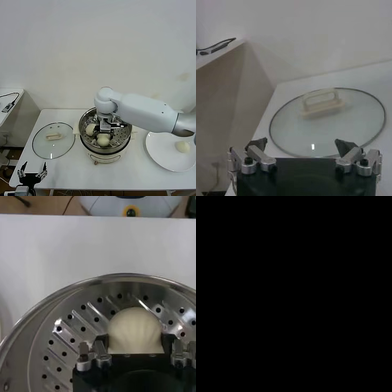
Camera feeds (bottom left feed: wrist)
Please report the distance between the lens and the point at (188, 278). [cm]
It's roughly 35.8 cm from the lens.
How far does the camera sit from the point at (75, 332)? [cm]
About 25.3 cm.
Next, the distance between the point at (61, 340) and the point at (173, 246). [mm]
roughly 290 mm
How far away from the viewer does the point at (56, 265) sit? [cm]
40.0 cm.
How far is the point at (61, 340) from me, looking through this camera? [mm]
257 mm from the camera.
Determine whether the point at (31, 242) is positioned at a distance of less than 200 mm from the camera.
No
